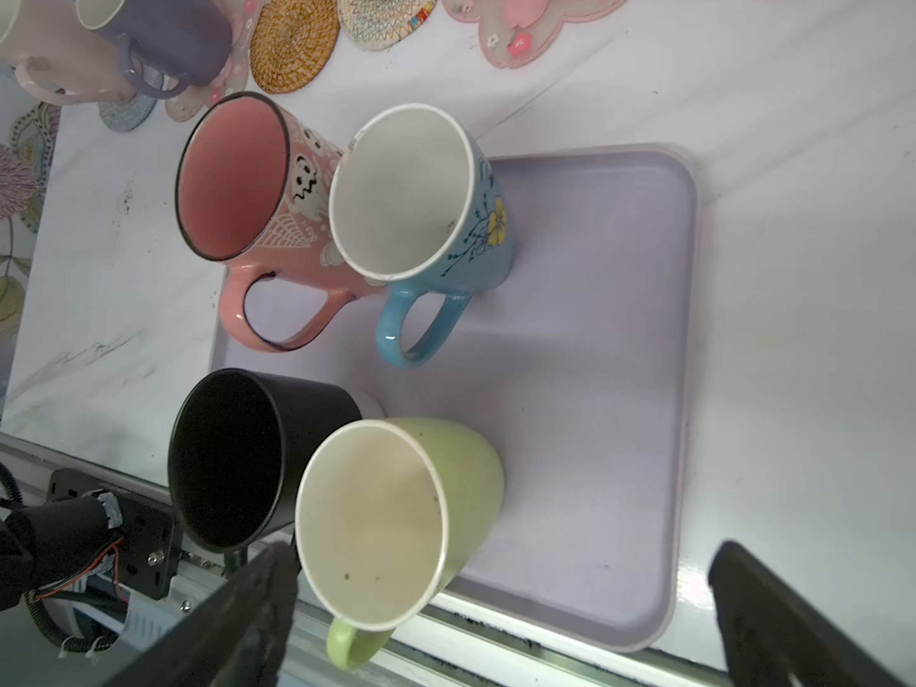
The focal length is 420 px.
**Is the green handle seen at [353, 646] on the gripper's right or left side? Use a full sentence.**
To center on the green handle seen at [353, 646], the arm must translate left.

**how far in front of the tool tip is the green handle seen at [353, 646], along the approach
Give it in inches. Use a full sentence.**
The forward distance from the fingertips along the gripper's axis to the green handle seen at [353, 646] is 2.1 inches.

